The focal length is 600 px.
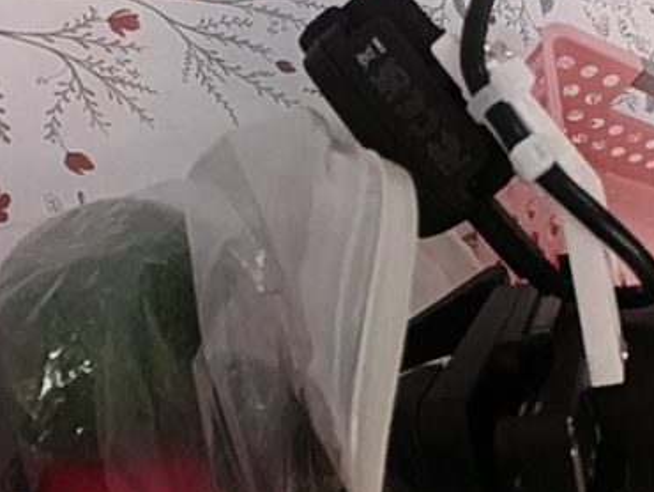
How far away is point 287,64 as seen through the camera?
0.921ft

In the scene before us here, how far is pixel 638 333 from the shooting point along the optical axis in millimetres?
109

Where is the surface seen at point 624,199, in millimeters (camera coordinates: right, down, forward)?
(189, -28, 351)

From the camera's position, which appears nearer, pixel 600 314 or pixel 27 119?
pixel 600 314

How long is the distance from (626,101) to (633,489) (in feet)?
0.870

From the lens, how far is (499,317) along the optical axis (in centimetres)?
12.8

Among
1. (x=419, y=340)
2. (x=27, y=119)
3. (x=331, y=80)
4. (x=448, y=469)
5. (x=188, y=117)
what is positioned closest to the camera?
(x=448, y=469)

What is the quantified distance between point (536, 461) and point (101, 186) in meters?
0.191

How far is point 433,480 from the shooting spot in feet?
0.320

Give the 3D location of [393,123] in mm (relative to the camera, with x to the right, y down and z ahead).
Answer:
(13, -23, 113)

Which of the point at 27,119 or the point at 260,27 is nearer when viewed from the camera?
the point at 27,119

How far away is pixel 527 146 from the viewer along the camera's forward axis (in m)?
0.096

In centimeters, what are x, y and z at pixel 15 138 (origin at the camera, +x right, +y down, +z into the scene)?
(-12.4, -4.0, 21.4)

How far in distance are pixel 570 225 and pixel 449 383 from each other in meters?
0.035

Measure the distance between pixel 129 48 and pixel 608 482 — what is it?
243 millimetres

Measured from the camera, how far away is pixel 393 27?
109mm

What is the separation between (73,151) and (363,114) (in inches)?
6.01

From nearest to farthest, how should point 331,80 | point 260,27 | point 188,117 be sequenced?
point 331,80
point 188,117
point 260,27

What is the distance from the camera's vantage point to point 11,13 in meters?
0.229

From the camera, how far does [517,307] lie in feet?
0.430

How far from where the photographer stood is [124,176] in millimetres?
229

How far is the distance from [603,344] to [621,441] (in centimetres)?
2.0

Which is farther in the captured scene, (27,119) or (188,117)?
(188,117)
